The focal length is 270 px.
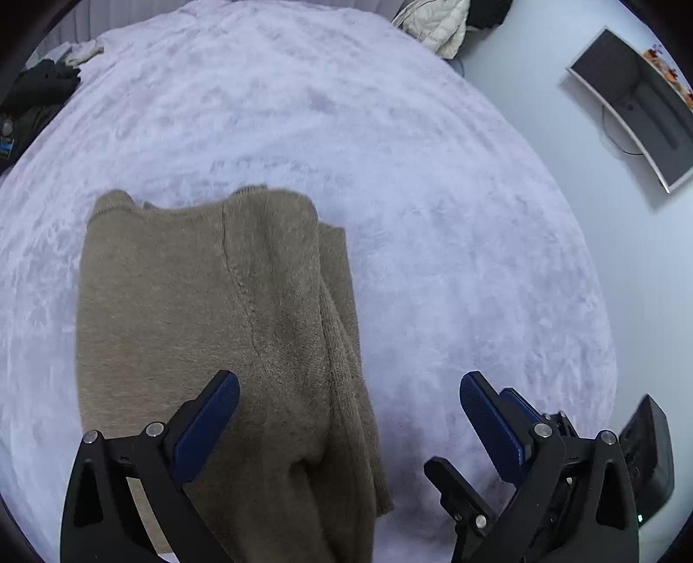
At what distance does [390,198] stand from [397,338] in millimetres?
155

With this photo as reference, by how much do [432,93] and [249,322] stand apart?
56.0 centimetres

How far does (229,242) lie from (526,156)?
598 millimetres

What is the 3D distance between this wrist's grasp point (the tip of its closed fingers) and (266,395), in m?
0.056

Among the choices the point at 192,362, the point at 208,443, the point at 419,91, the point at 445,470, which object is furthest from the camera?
the point at 419,91

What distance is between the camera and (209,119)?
25.7cm

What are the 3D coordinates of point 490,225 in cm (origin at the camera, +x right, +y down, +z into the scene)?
(19.2, -9.4, 31.7)

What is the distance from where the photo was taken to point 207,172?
23.4cm

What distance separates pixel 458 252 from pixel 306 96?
0.303m

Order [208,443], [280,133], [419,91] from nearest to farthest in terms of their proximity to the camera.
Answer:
[208,443]
[280,133]
[419,91]

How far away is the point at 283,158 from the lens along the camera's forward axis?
0.261m

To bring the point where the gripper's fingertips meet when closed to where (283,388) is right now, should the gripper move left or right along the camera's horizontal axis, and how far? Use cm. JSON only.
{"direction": "left", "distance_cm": 3.8}

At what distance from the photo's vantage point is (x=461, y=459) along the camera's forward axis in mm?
192

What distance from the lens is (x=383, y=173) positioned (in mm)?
290

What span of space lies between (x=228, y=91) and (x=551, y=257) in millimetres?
558

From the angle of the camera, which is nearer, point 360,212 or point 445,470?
point 445,470

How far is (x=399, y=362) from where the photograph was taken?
0.213m

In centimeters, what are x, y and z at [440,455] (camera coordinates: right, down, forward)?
(7.8, 13.7, 18.9)

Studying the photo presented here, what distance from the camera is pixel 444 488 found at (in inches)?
4.47

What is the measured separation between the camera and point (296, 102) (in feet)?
0.973

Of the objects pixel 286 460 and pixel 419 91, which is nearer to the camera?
pixel 286 460

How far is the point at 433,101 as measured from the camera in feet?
1.321

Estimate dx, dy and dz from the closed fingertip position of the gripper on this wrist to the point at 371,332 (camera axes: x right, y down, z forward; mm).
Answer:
(19, -4, 87)

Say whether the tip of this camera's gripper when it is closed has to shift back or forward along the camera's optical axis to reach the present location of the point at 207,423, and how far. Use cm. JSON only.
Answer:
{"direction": "back", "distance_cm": 5.4}

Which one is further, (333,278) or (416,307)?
(416,307)

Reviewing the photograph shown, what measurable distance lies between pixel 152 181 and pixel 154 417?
0.778 ft

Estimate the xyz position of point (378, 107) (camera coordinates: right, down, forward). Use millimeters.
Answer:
(45, -287, 333)
